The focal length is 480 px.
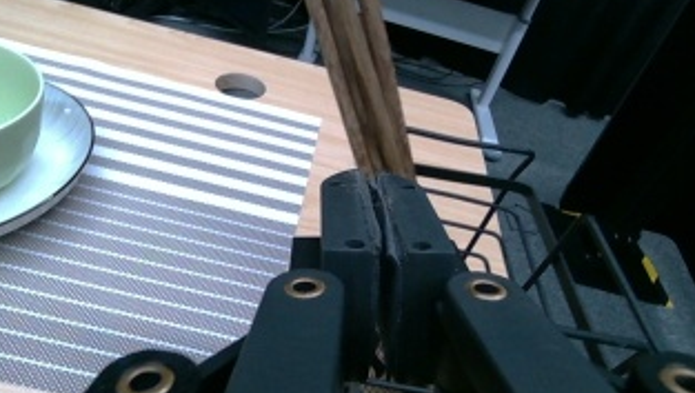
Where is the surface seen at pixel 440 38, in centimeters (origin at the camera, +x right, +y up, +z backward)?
(40.7, 69.3, -213.9)

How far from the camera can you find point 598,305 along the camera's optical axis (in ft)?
4.054

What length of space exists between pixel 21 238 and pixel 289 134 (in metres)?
0.225

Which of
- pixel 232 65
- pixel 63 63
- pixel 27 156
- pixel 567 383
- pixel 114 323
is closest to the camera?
pixel 567 383

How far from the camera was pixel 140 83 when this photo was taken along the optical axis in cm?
43.7

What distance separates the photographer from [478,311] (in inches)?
2.67

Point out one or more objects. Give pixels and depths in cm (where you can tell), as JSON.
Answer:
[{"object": "chopsticks", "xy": [354, 54], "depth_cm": 18.0}, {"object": "basket", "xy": [525, 254]}]

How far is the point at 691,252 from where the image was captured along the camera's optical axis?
1.440 m

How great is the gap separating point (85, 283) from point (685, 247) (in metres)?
1.673

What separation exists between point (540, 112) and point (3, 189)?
2149mm

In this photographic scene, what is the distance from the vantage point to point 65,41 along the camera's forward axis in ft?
1.509

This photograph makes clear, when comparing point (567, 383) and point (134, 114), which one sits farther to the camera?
point (134, 114)

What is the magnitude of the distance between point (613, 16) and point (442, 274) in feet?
7.402

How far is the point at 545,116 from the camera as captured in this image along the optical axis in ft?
6.954

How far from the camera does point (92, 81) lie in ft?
1.381

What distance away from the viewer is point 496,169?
5.505 feet

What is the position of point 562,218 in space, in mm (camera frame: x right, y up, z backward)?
(624, -65, -1428)

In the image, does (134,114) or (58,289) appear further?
(134,114)
